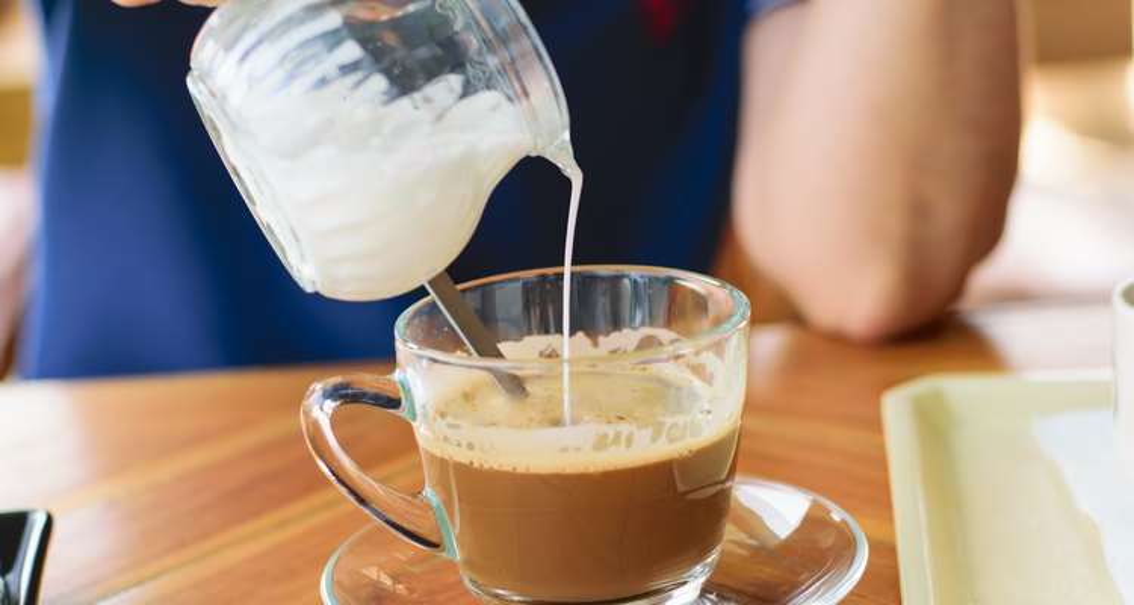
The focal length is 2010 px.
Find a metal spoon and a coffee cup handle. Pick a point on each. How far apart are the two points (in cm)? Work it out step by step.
Metal spoon: at (472, 330), depth ≈ 48.1 cm
Coffee cup handle: at (353, 477), depth ≈ 48.0 cm
Offset in the image plane ≈ 4.5 cm
Depth offset = 48.1 - 48.0 = 0.1 cm
Distance = √(offset in the image plane² + depth offset²) = √(4.5² + 0.1²) = 4.5 cm
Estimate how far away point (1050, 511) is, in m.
0.516
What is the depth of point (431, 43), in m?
0.444
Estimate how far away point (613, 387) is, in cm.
45.2
